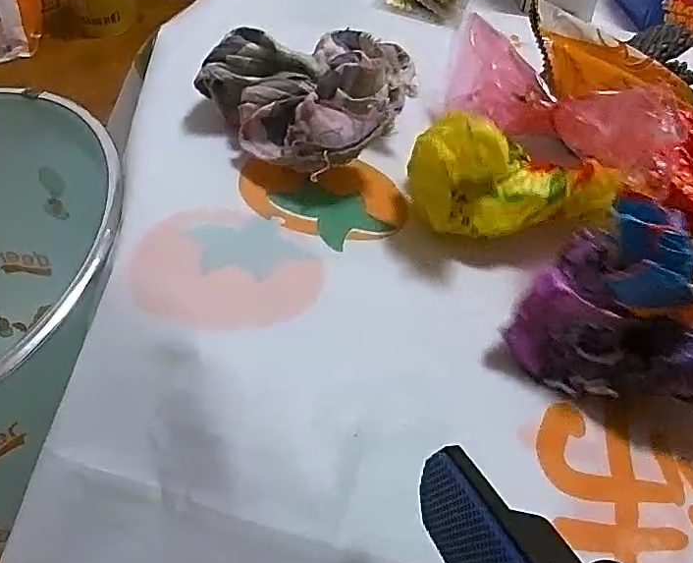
Q1. From where this photo was taken, how far away is pixel 79,29?
A1. Around 59.1 inches

Q2. Tell me how far into the scene pixel 123,165 sits, measured from the camera.
A2. Around 9.5 inches

Q3. camera to pixel 472,141 distance pls
A3. Around 7.8 inches

Q4. Which one is closer to the lens, pixel 198,211 or pixel 505,429, in this image?
A4. Pixel 505,429

Q5. Estimate the distance between the camera and pixel 125,251.
A5. Around 7.9 inches

Q6. Camera-to-pixel 273,110 range?
A6. Around 9.0 inches

